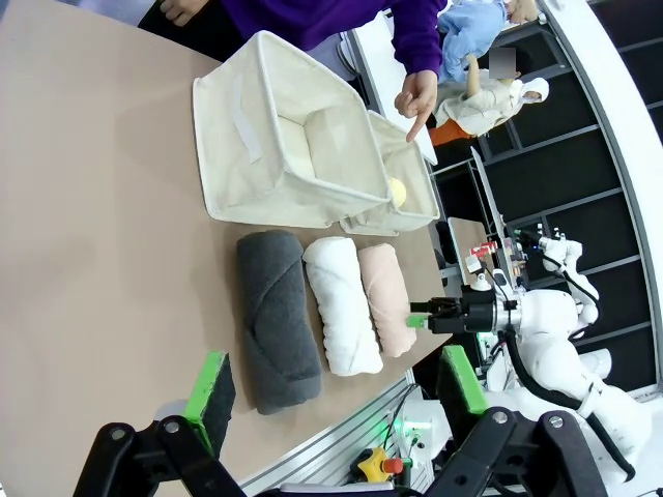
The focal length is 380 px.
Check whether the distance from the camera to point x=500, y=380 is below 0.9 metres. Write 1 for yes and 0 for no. 0
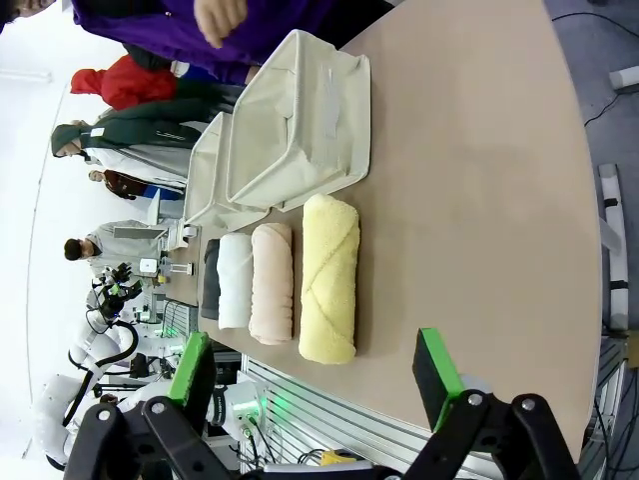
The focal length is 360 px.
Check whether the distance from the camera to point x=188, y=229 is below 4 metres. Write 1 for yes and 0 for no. 1
